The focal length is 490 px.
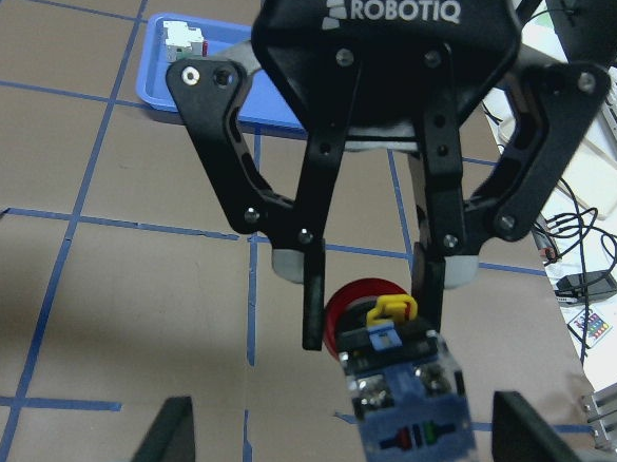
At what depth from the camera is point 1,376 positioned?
511 mm

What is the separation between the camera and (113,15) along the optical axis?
923 millimetres

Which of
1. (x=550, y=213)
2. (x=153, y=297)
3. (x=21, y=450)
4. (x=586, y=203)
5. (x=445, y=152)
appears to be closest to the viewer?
(x=445, y=152)

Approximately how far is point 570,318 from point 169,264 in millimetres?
660

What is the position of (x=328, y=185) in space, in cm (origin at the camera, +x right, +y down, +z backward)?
(0.7, -1.5, -16.1)

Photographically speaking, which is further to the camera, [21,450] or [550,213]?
[550,213]

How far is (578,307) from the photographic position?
851mm

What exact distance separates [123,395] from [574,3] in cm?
123.4

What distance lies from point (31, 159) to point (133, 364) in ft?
1.119

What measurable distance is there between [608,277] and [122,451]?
2.749 feet

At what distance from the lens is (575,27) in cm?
111.9

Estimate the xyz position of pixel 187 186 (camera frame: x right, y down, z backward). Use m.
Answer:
(-0.179, -0.066, -0.723)

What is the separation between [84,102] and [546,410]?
0.808 m

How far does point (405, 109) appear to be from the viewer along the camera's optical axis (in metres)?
0.155

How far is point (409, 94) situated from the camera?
0.153 metres

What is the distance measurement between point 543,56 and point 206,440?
498 millimetres

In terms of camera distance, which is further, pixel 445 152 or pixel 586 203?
pixel 586 203

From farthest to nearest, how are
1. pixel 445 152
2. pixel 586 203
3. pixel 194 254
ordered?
pixel 586 203
pixel 194 254
pixel 445 152

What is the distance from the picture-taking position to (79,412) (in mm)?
510

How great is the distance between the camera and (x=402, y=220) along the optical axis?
2.576 ft

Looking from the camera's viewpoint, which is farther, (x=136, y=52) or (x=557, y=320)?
(x=136, y=52)

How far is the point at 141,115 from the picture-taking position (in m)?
0.786

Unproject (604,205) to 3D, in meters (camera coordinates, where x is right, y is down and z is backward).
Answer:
(0.616, -0.054, -1.023)
